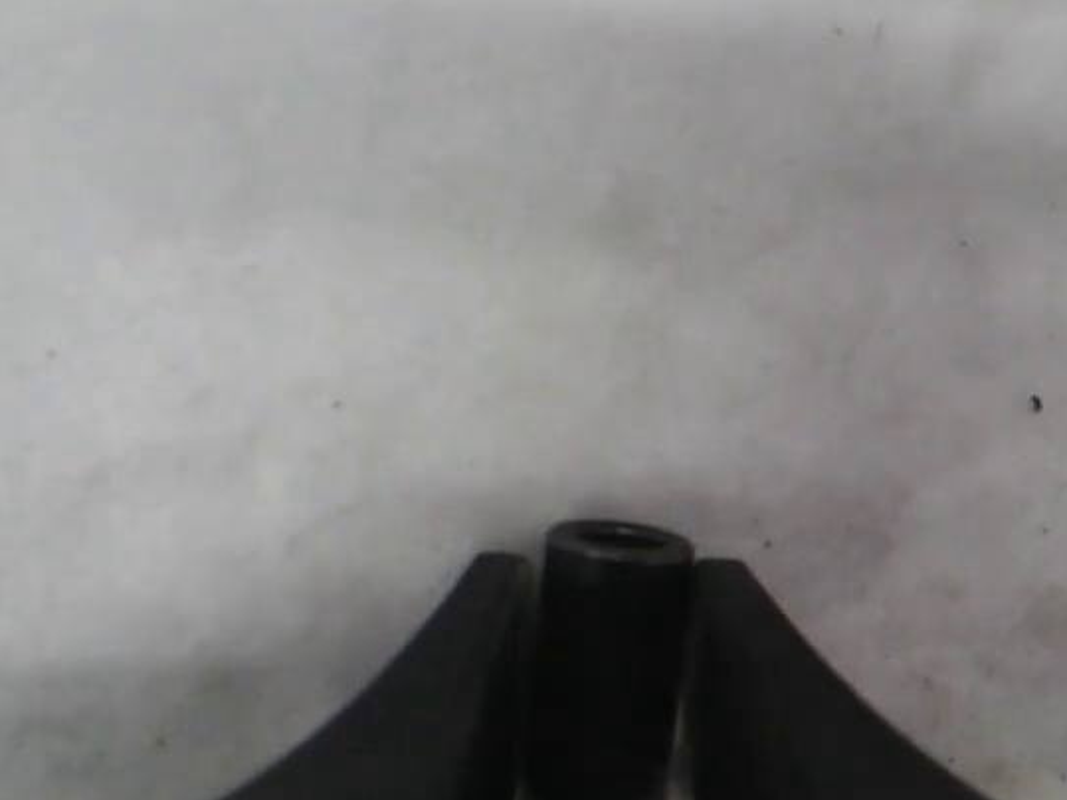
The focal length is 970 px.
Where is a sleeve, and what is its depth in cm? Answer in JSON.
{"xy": [604, 727], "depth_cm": 10.5}
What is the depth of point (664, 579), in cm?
10.5
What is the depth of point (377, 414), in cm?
11.5
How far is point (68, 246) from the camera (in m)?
0.107
